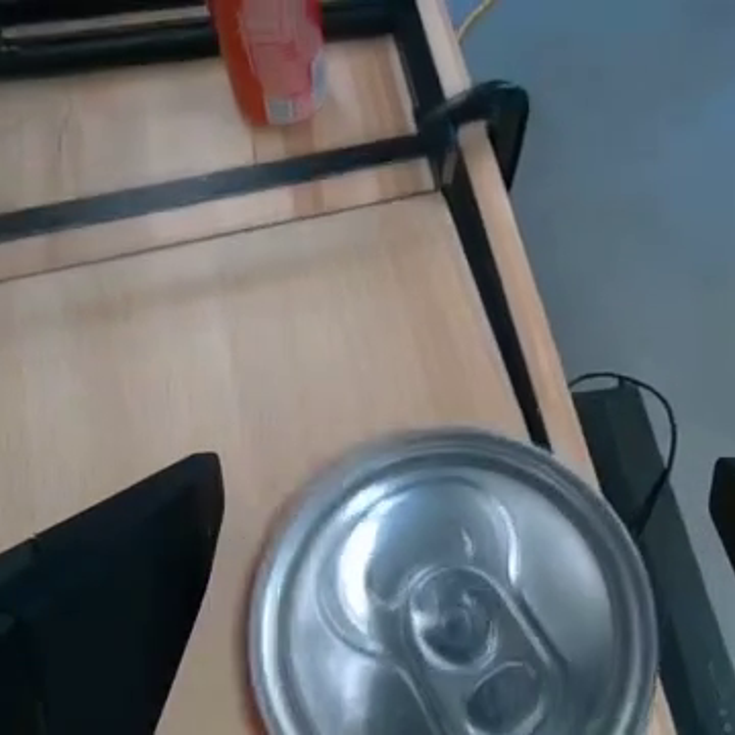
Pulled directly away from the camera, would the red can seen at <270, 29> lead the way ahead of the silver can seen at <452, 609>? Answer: Yes
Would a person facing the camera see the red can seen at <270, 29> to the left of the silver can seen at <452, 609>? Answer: No
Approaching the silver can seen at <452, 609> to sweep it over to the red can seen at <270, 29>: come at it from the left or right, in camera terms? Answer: Right
